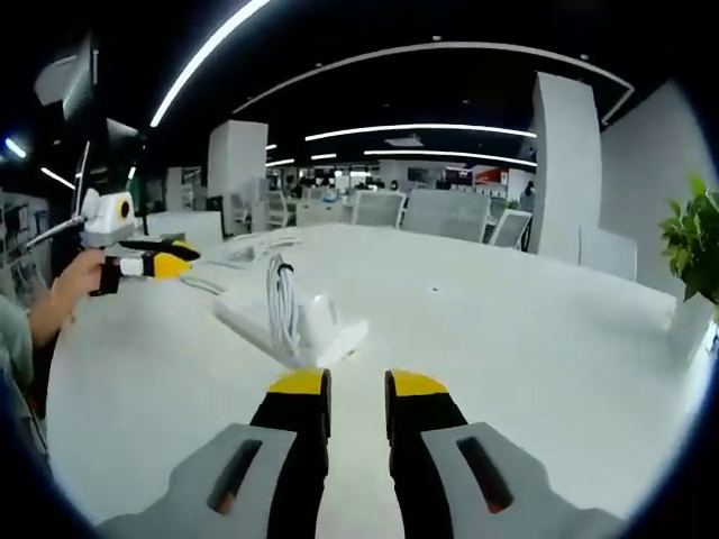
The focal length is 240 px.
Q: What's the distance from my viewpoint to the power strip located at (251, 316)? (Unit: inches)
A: 9.9 inches
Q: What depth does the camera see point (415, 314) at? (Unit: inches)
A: 12.7 inches
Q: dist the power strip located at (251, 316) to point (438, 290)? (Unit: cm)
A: 31.1 centimeters
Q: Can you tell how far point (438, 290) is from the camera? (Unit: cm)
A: 40.8 centimeters
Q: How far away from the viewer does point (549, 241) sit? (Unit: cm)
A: 184.4 centimeters
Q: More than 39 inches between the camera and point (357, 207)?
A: yes
